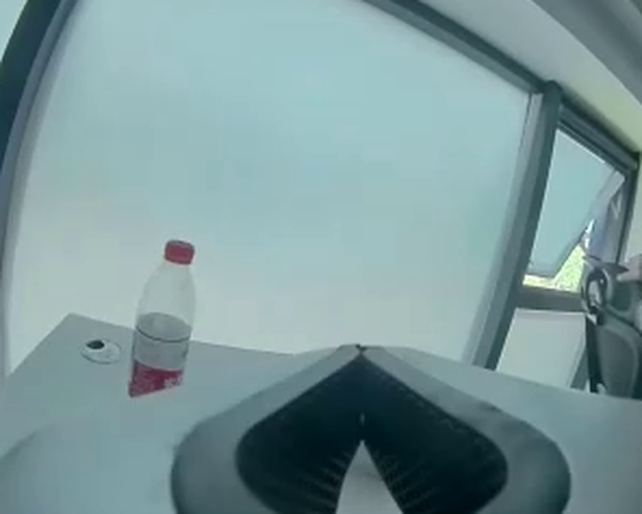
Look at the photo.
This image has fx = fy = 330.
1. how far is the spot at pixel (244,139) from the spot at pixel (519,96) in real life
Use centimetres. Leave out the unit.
108.5
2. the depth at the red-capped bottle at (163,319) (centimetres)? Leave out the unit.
34.5
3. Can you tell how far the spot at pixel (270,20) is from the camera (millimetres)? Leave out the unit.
769
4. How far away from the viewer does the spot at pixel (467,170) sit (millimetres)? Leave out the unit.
1073
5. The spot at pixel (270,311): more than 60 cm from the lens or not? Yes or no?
yes
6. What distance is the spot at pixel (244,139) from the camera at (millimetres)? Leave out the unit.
846
